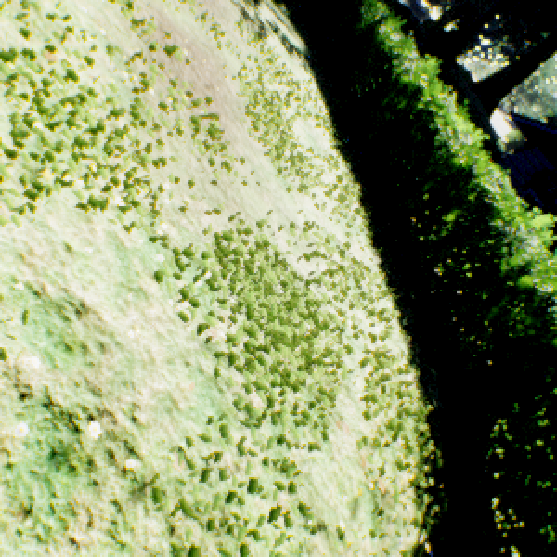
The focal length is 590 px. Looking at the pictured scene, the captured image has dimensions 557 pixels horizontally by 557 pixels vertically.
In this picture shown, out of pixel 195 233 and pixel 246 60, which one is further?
pixel 246 60

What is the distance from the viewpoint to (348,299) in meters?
8.03

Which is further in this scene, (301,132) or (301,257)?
(301,132)

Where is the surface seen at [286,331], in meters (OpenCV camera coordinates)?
(0.09, 0.54, 6.04)

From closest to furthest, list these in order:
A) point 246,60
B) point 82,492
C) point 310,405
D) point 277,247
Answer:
point 82,492, point 310,405, point 277,247, point 246,60

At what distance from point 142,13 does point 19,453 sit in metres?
6.63

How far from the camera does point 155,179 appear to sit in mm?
5687

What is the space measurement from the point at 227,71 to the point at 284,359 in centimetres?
578

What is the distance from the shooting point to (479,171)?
38.4 feet

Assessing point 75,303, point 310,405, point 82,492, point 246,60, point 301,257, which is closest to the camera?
point 82,492

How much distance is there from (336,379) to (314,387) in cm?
52

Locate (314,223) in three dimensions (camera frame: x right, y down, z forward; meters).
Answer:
(0.52, -0.78, 8.54)

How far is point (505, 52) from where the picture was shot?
79.1 metres

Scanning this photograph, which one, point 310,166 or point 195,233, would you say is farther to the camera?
point 310,166

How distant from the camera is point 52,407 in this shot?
3569 millimetres

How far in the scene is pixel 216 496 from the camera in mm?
4254

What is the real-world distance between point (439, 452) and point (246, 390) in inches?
147

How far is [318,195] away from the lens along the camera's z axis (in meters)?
9.56

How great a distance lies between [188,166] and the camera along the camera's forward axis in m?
6.44

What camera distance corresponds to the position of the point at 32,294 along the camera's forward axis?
3.77 metres

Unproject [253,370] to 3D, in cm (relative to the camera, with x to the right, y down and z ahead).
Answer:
(-22, 80, 513)

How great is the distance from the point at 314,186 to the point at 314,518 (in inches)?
229

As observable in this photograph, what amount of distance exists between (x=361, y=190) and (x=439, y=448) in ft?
20.0
